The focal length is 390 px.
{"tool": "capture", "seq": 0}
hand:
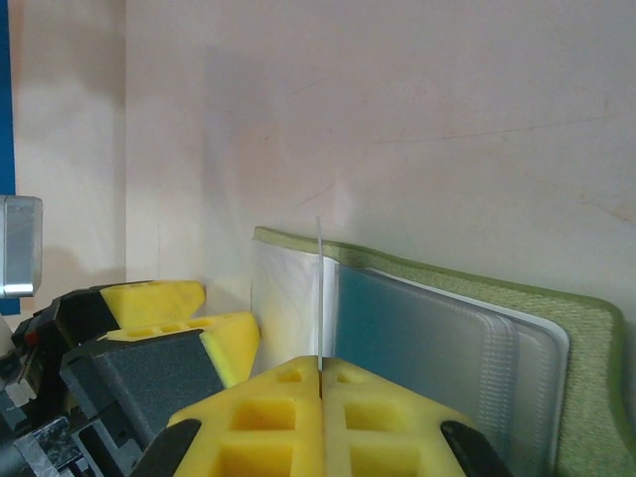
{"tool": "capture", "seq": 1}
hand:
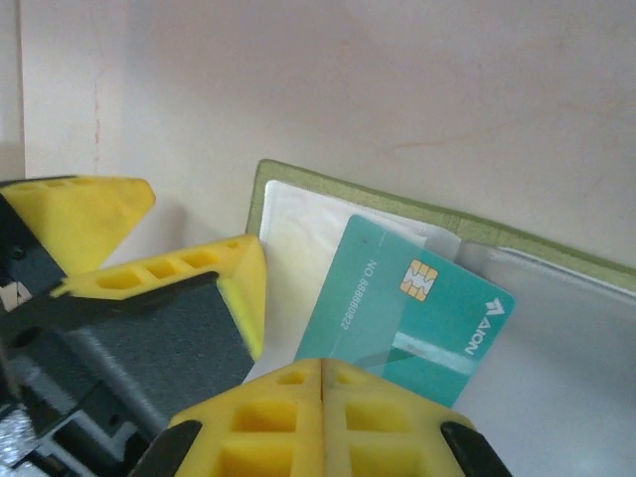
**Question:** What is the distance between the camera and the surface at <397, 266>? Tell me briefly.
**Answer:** 13.7 centimeters.

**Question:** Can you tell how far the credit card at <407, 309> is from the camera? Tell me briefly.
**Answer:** It's about 13.6 centimeters away.

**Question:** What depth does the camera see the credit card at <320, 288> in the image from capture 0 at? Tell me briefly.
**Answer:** About 14.8 centimeters.

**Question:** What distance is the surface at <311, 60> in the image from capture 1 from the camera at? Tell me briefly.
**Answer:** The depth is 15.4 centimeters.

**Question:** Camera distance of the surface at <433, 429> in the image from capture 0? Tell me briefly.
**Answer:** I'd estimate 6.2 centimeters.

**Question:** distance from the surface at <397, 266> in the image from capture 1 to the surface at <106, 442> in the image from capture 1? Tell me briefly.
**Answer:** Looks like 9.9 centimeters.

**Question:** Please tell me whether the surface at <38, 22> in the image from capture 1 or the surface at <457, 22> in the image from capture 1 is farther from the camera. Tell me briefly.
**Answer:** That's the surface at <38, 22> in the image from capture 1.

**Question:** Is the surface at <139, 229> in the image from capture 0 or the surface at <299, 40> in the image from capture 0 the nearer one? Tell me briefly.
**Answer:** Pretty sure it's the surface at <299, 40> in the image from capture 0.

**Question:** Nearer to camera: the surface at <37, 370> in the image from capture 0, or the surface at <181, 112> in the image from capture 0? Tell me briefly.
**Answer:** Pretty sure it's the surface at <37, 370> in the image from capture 0.

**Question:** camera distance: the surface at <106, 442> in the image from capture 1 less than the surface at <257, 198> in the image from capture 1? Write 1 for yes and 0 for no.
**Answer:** 1

